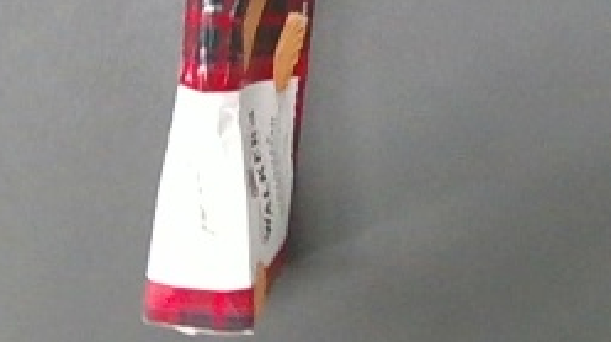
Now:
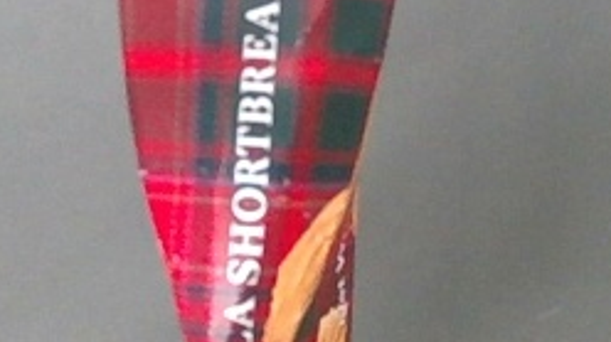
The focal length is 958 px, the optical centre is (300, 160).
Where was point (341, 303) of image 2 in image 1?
moved
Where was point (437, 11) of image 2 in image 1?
out of view
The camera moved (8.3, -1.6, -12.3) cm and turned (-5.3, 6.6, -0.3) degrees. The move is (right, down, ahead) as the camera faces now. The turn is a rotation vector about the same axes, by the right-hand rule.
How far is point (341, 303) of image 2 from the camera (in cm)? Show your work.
Same point in image 1: it moved, so can't triangulate
Estimated depth ≈ 15.0 cm
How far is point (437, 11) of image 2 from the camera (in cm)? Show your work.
Same point in image 1: out of view, so can't triangulate
Estimated depth ≈ 55.6 cm
